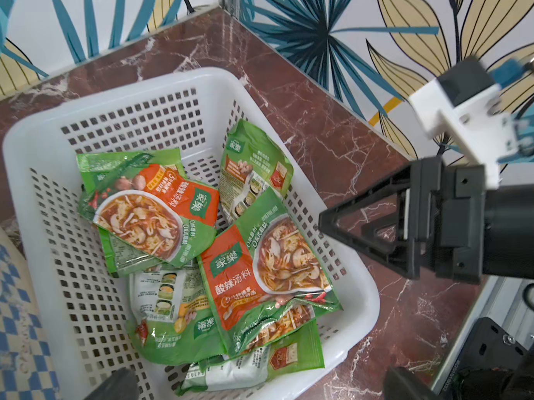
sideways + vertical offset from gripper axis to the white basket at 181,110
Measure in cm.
left by 10.6cm, up by 6.5cm

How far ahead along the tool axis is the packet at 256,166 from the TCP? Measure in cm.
26.1cm

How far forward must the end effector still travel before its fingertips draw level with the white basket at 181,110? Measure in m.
0.323m

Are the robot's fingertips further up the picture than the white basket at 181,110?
no

